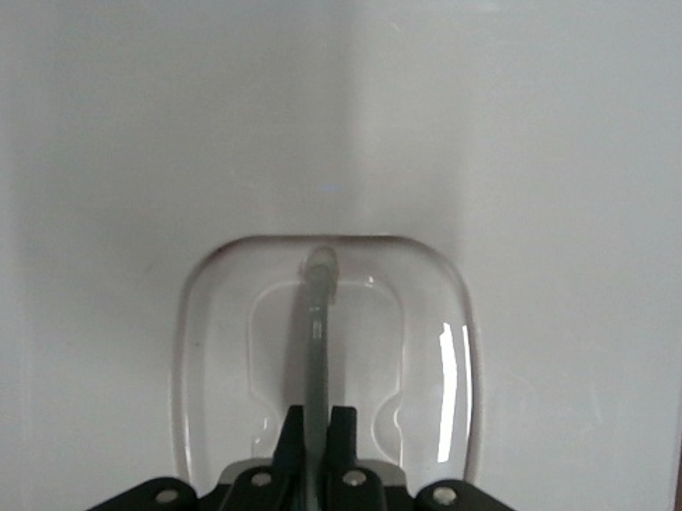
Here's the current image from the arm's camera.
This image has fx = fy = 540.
How far off is the lid at (323,95) from whoever took this picture, in metres? Just the number. 0.147
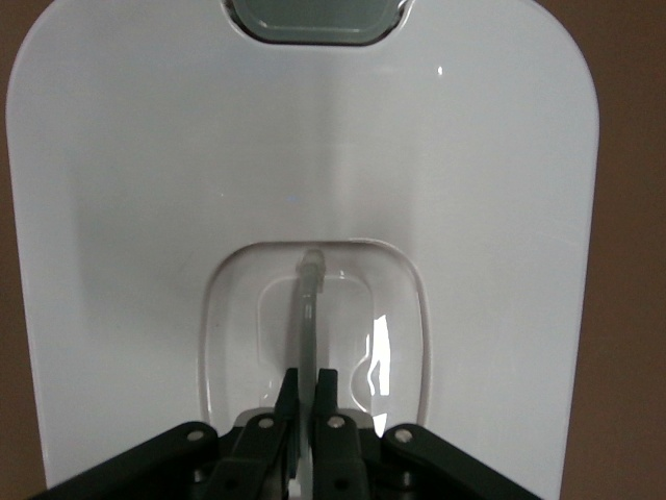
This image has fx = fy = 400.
How far off is the surface at (497,342) from whoever took this picture, in metres? Just the number. 0.180
